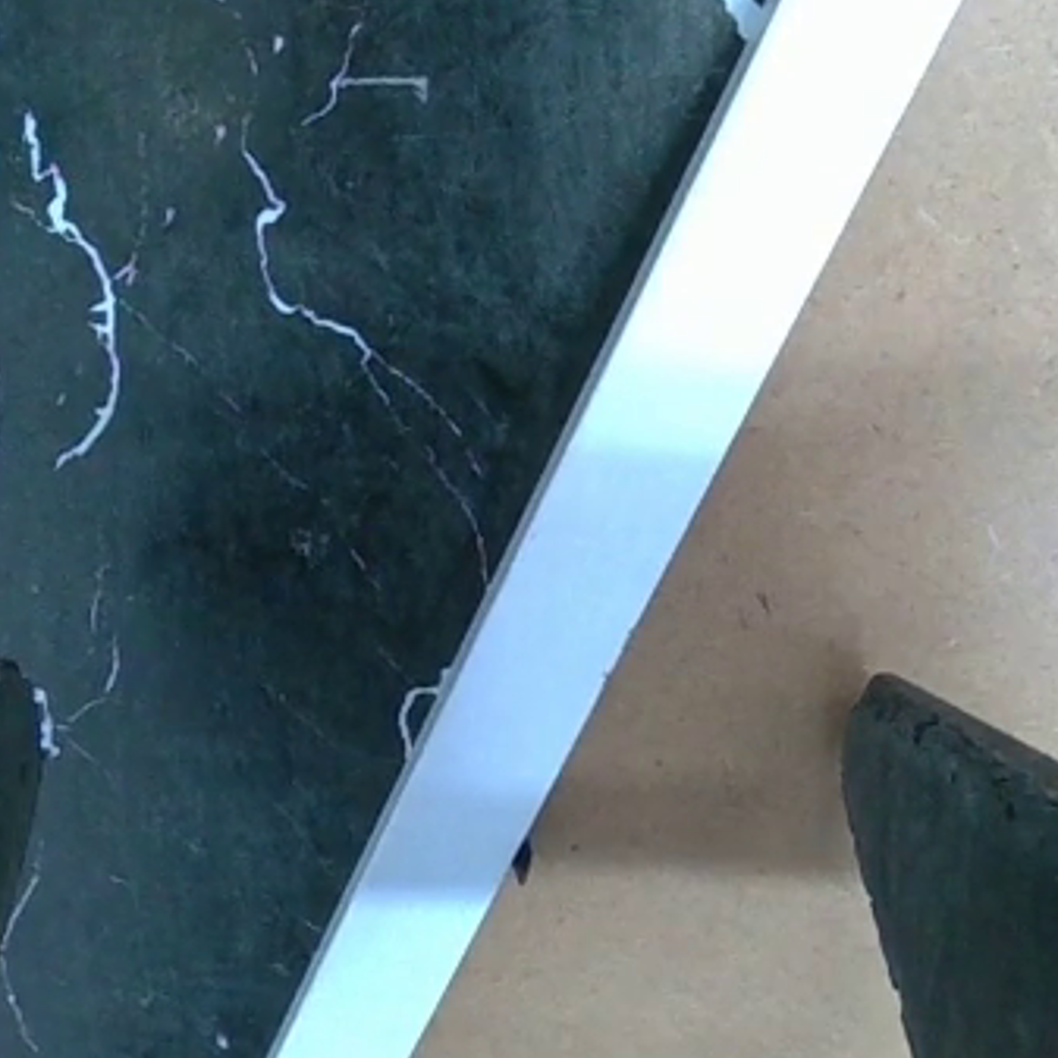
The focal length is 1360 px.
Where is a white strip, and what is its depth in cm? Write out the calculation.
Position in the image: (852, 61)
Edge pixels: (544, 482), (672, 549)
Span in pixels = sqrt((672 - 544)**2 + (549 - 482)**2) = 144 px
True span ~ 1.6 cm
Distance from the camera = focal length * true span / span in pixels = 1360 * 1.6 / 144 = 15.1 cm
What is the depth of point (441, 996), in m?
0.179
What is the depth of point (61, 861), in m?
0.181
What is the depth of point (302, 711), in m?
0.170
